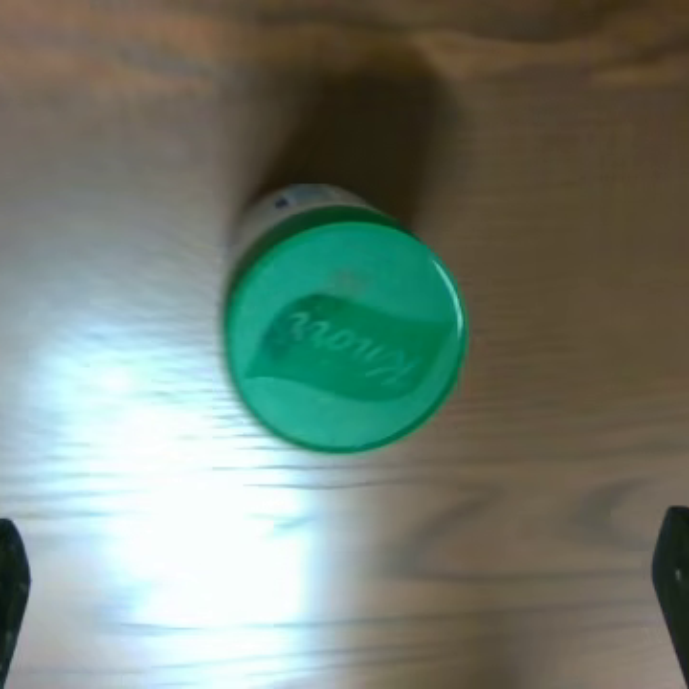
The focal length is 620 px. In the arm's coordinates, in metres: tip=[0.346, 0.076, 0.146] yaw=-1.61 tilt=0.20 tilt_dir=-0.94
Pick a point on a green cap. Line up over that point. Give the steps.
Green cap: at (345, 316)
Spot straight below the gripper: (286, 393)
Error right in the image ≈ 0.015 m
Error up in the image ≈ 0.021 m
Image right, in the arm's axes = (cos(yaw), sin(yaw)) = (cos(-1.61), sin(-1.61)) = (-0.039, -0.999)
Image up, in the arm's axes = (-sin(yaw), cos(yaw)) = (0.999, -0.039)
Move = error right * image right + error up * image up = 0.015 * (-0.039, -0.999) + 0.021 * (0.999, -0.039) = (0.020, -0.016) m
New position = tip + move = (0.346, 0.076) + (0.020, -0.016) = (0.366, 0.060) m
Length of the move = sqrt(0.020^2 + (-0.016)^2) = 0.026 m
Lined up to begin with (within 0.02 m)? 0.026 >= 0.02, so no
